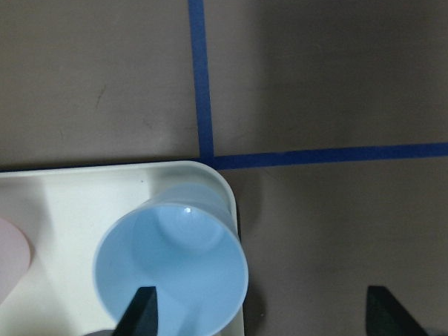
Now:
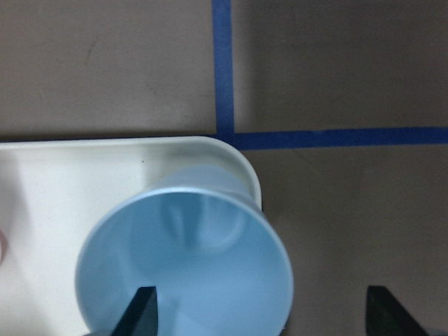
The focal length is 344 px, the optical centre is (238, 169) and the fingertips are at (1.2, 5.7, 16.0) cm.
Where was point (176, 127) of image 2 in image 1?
[168, 153]
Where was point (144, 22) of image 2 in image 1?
[140, 74]
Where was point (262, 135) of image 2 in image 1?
[236, 157]
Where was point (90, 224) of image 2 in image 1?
[101, 232]
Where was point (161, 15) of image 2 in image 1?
[153, 68]
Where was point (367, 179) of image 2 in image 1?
[322, 190]
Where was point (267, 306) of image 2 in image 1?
[235, 290]
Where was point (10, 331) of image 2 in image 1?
[37, 322]
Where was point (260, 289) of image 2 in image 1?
[231, 278]
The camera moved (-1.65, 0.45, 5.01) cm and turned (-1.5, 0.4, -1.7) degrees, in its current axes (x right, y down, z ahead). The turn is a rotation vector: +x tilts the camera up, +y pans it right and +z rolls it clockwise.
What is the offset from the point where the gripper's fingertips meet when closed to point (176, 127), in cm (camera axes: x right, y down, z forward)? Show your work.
Match in image 1: (168, 153)
Lens distortion: small
Without the rotation = (168, 153) rotated by (1.5, -0.4, 1.7) degrees = (166, 142)
Disparity in y = 142 - 127 = 15 px
Pixels from centre = 142 - 169 = -27 px
Depth = (focal length × move down - pixels from centre × move ahead) / disparity = (344 × 0.45 - (-27) × 5.01) / 15 = (154.8 - (-135.27)) / 15 = 290.07 / 15 = 19.3 cm
Right of the camera = (x - centre x) × depth / focal length = (176 - 238) × 19.3 / 344 = -3.5 cm
Down from the camera = (y - centre y) × depth / focal length = (127 - 169) × 19.3 / 344 = -2.4 cm
From the fingertips = (right, down, depth) - fingertips = (-3.5, -2.4, 19.3) - (1.2, 5.7, 16.0) = (-4.7, -8.1, 3.3) cm
Would closing now pinch that exact spot? no
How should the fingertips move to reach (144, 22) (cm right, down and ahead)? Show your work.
Match in image 1: (140, 74)
Lens distortion: small
Without the rotation = (140, 74) rotated by (1.5, -0.4, 1.7) degrees = (140, 61)
Disparity in y = 61 - 22 = 39 px
Pixels from centre = 61 - 169 = -108 px
Depth = (focal length × move down - pixels from centre × move ahead) / disparity = (344 × 0.45 - (-108) × 5.01) / 39 = (154.8 - (-541.08)) / 39 = 695.88 / 39 = 17.8 cm
Right of the camera = (x - centre x) × depth / focal length = (144 - 238) × 17.8 / 344 = -4.9 cm
Down from the camera = (y - centre y) × depth / focal length = (22 - 169) × 17.8 / 344 = -7.6 cm
From the fingertips = (right, down, depth) - fingertips = (-4.9, -7.6, 17.8) - (1.2, 5.7, 16.0) = (-6.1, -13.3, 1.8) cm
Would closing now pinch that exact spot? no
